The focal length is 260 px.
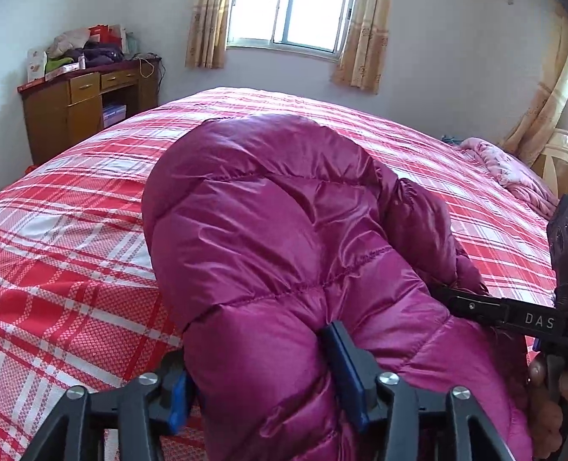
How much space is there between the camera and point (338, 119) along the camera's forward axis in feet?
2.74

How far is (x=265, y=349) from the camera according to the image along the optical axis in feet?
0.27

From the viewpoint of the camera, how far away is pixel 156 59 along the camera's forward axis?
5.531 ft

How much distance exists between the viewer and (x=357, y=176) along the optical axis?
168 millimetres

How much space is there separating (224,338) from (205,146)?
0.10m

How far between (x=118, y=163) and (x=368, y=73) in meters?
1.98

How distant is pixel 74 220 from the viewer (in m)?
0.20

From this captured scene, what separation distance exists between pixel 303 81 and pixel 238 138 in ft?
6.90

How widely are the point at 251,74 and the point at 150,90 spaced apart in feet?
2.85

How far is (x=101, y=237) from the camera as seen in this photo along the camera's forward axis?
0.20 m

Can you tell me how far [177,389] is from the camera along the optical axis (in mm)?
67

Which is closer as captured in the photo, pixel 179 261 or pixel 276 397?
pixel 276 397

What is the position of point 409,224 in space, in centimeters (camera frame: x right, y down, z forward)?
(9.2, -0.6, 17.7)

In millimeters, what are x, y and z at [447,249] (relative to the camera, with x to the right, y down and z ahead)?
(125, 11, 170)

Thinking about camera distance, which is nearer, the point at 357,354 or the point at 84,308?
the point at 357,354

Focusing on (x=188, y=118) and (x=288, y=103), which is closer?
(x=188, y=118)

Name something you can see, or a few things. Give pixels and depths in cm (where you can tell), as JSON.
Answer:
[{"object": "magenta puffer jacket", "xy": [285, 231], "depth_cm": 11.6}, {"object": "red plaid bed", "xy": [31, 286]}, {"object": "pink blanket", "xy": [509, 168]}, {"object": "wooden desk", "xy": [81, 105], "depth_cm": 108.0}]

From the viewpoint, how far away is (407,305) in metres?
0.12
